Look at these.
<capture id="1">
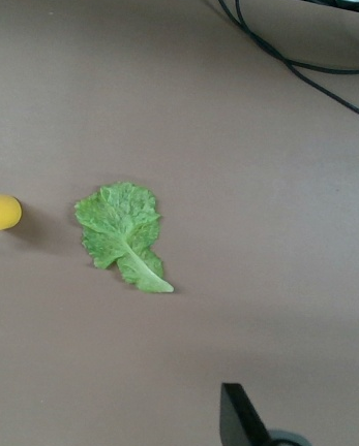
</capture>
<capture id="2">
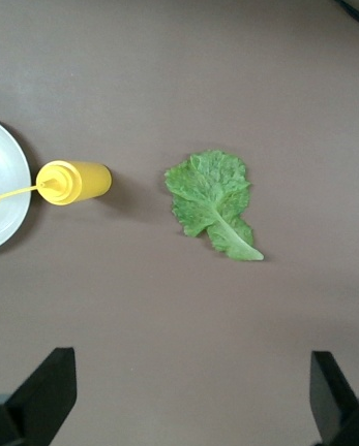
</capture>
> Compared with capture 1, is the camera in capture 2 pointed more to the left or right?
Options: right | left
left
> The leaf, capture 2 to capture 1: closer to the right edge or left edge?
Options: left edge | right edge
left edge
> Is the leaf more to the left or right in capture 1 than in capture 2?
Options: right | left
left
